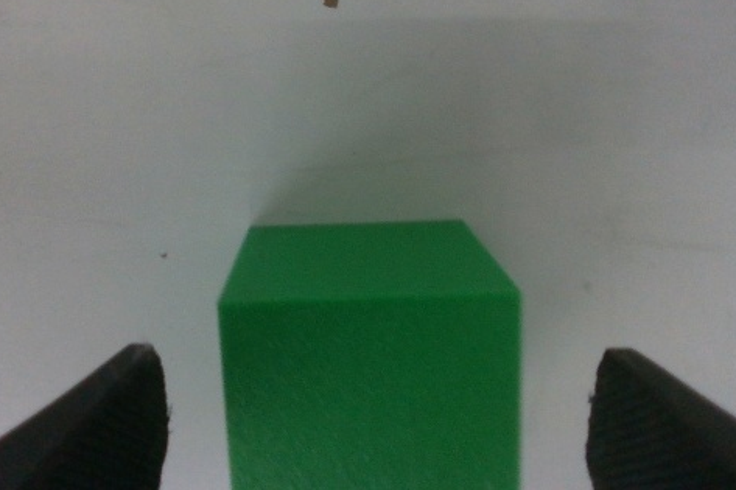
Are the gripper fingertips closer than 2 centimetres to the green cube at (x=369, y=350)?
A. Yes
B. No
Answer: A.
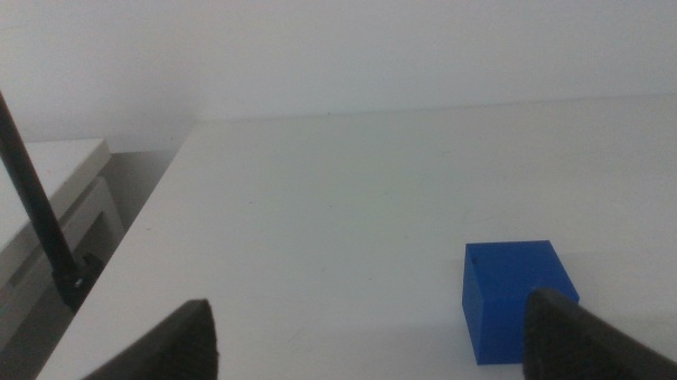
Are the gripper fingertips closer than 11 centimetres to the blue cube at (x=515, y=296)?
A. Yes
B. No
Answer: B.
